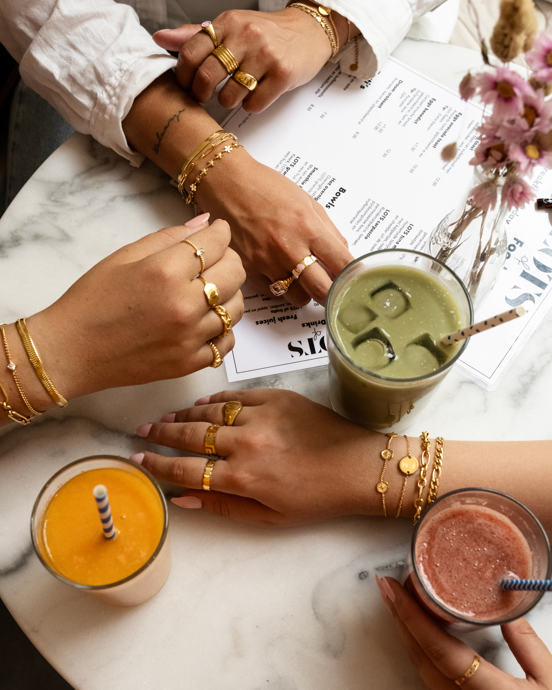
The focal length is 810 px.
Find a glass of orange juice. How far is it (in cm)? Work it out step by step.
Position in the image: (85, 531)
Endpoints: (60, 470), (152, 595)
Size in the image = √((152 - 60)² + (595 - 470)²) = 155 px
Actual size ≈ 9.2 cm
Distance = focal length × actual size / size in the image = 810 × 9.2 / 155 = 48.1 cm
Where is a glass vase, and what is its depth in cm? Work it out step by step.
Position in the image: (473, 241)
Endpoints: (474, 308), (478, 166)
Size in the image = √((478 - 474)² + (308 - 166)²) = 142 px
Actual size ≈ 9.8 cm
Distance = focal length × actual size / size in the image = 810 × 9.8 / 142 = 55.9 cm
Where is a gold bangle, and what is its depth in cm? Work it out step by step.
Position in the image: (422, 474)
Endpoints: (415, 524), (426, 431)
Size in the image = √((426 - 415)² + (524 - 431)²) = 94 px
Actual size ≈ 6.0 cm
Distance = focal length × actual size / size in the image = 810 × 6.0 / 94 = 51.7 cm
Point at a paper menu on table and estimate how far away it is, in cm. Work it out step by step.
Position in the image: (353, 185)
Endpoints: (242, 378), (416, 71)
Size in the image = √((416 - 242)² + (378 - 71)²) = 353 px
Actual size ≈ 27.1 cm
Distance = focal length × actual size / size in the image = 810 × 27.1 / 353 = 62.2 cm
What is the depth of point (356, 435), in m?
0.538
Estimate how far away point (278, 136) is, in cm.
63.1
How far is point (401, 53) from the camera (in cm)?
66.5
